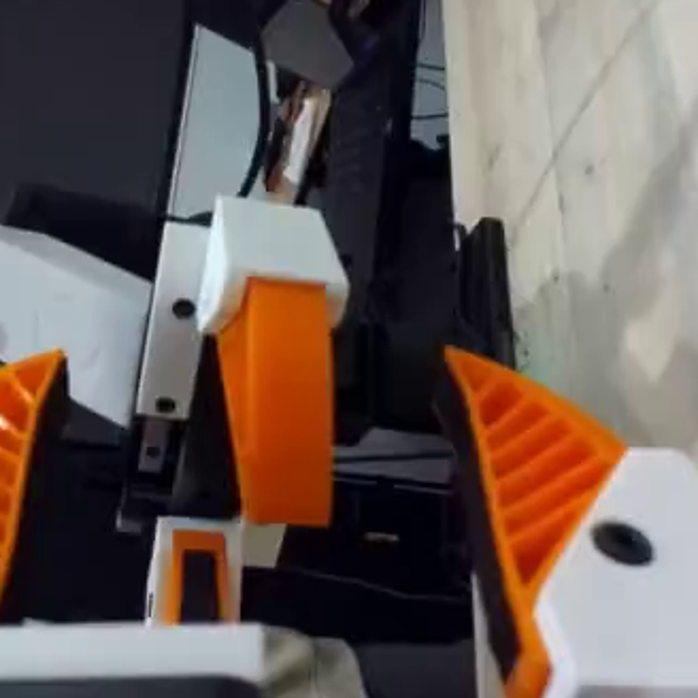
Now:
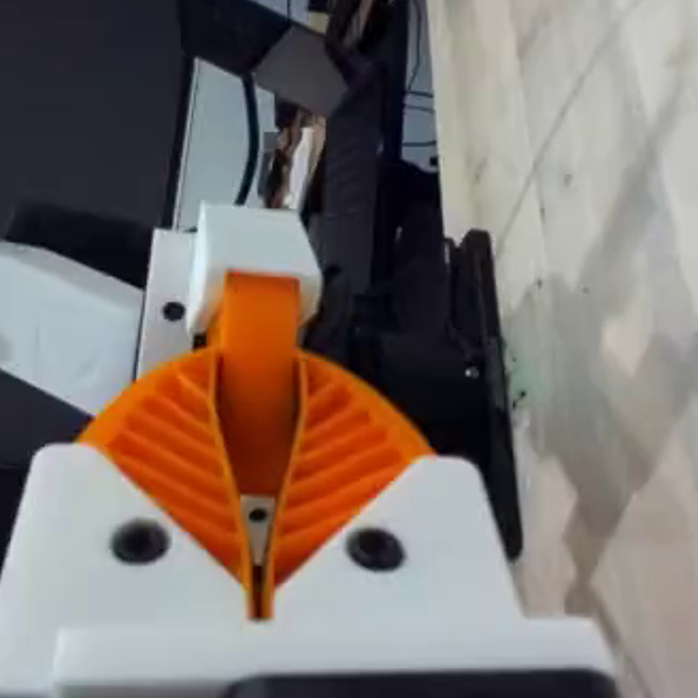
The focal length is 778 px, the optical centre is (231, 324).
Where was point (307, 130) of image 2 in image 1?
[309, 102]
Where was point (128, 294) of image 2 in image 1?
[134, 286]
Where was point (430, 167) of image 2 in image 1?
[437, 144]
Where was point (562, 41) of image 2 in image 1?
[589, 24]
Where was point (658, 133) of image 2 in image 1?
[692, 127]
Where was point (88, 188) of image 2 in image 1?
[84, 155]
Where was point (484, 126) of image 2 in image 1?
[500, 109]
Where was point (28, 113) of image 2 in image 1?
[25, 77]
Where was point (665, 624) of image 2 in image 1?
hidden
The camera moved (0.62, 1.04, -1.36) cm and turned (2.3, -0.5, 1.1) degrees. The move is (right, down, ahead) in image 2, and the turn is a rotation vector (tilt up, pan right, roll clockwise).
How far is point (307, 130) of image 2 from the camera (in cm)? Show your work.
Same point in image 1: (309, 102)
Lens distortion: small
With the camera's turn undone = (309, 102) rotated by (-2.3, 0.5, -1.1) degrees = (311, 134)
Shift in x = 311 - 307 = 4 px, too small to triangulate
Depth ≈ 180.0 cm
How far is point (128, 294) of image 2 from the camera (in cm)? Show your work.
Same point in image 1: (134, 286)
Lens distortion: small
With the camera's turn undone = (134, 286) rotated by (-2.3, 0.5, -1.1) degrees = (141, 319)
Shift in y = 319 - 294 = 25 px
Pixels from centre = 319 - 324 = -5 px
Depth = (focal length * move down - pixels from centre * move ahead) / shift = (778 * 1.04 - (-5) * (-1.36)) / 25 = (809.12 - 6.8) / 25 = 802.32 / 25 = 32.1 cm
